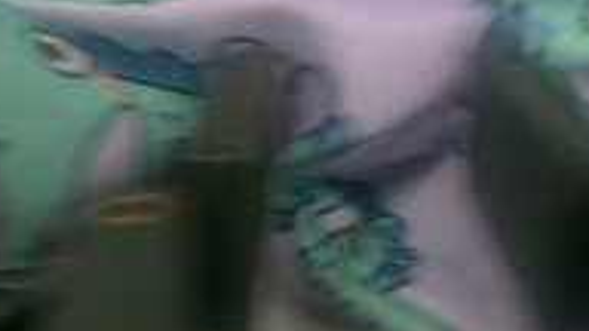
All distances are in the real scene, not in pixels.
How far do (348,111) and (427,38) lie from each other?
2.3 centimetres

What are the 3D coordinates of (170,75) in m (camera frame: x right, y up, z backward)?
(-0.020, 0.015, -0.106)

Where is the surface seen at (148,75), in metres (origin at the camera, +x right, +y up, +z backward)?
(-0.023, 0.015, -0.107)

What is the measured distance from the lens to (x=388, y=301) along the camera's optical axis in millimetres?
95

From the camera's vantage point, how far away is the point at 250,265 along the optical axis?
0.084 metres

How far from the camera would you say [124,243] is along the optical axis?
0.235 feet

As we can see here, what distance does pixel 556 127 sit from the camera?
0.282 feet

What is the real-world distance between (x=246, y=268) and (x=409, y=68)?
0.045m

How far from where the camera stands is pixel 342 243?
0.097 metres

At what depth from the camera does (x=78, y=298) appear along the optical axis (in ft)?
0.213

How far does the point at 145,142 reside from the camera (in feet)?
0.310

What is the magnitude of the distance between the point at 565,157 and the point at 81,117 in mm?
65

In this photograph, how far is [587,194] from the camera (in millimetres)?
78

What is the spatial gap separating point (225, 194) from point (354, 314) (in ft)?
0.087

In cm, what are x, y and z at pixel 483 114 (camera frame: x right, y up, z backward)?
(3.0, 0.8, -10.4)

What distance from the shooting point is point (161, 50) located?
0.108m
